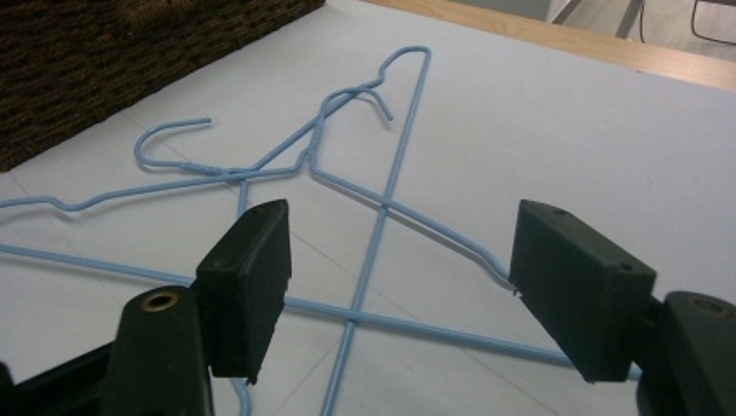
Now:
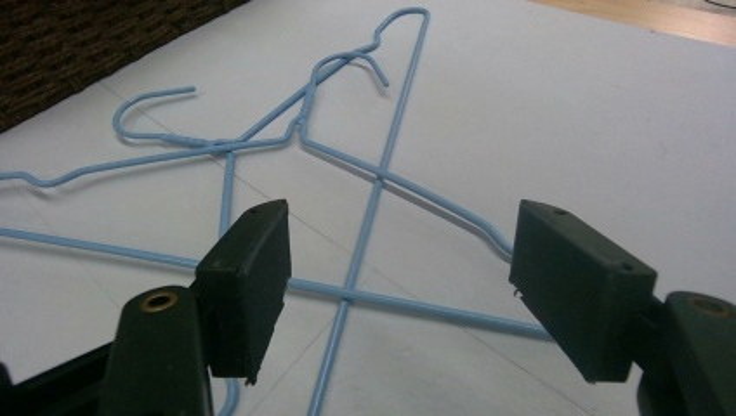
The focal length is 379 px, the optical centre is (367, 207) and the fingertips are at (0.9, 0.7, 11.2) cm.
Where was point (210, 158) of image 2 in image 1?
[225, 186]
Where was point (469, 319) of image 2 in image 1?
[468, 340]
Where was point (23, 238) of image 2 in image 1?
[49, 259]
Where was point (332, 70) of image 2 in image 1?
[339, 103]
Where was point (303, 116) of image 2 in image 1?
[312, 147]
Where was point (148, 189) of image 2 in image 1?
[166, 214]
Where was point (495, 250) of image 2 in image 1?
[493, 276]
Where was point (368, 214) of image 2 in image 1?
[373, 240]
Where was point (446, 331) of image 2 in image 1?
[447, 352]
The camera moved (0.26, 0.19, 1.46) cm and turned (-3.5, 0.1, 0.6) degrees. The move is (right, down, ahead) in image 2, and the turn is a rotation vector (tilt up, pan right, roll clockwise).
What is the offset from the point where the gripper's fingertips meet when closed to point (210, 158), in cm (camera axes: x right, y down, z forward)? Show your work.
Same point in image 1: (225, 186)
Lens distortion: small
Without the rotation = (225, 186) rotated by (3.5, -0.1, -0.6) degrees = (223, 164)
Disparity in x = 223 - 210 = 13 px
Pixels from centre = 223 - 367 = -144 px
Depth = (focal length · move right - pixels from centre · move ahead) / disparity = (379 · 0.26 - (-144) · 1.46) / 13 = (98.54 - (-210.24)) / 13 = 308.78 / 13 = 23.8 cm
Right of the camera = (x - centre x) · depth / focal length = (210 - 367) · 23.8 / 379 = -9.9 cm
Down from the camera = (y - centre y) · depth / focal length = (158 - 207) · 23.8 / 379 = -3.1 cm
From the fingertips = (right, down, depth) - fingertips = (-9.9, -3.1, 23.8) - (0.9, 0.7, 11.2) = (-10.8, -3.8, 12.6) cm
If I closed now, would that point be between the fingertips? no
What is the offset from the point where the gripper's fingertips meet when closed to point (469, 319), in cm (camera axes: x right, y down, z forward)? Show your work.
Same point in image 1: (468, 340)
Lens distortion: small
Without the rotation = (468, 340) rotated by (3.5, -0.1, -0.6) degrees = (467, 313)
Disparity in y = 313 - 319 = -6 px, too small to triangulate
Depth ≈ 16.8 cm
Right of the camera = (x - centre x) · depth / focal length = (469 - 367) · 16.8 / 379 = 4.5 cm
Down from the camera = (y - centre y) · depth / focal length = (319 - 207) · 16.8 / 379 = 5.0 cm
From the fingertips = (right, down, depth) - fingertips = (4.5, 5.0, 16.8) - (0.9, 0.7, 11.2) = (3.6, 4.3, 5.6) cm
If I closed now, would that point be between the fingertips? no
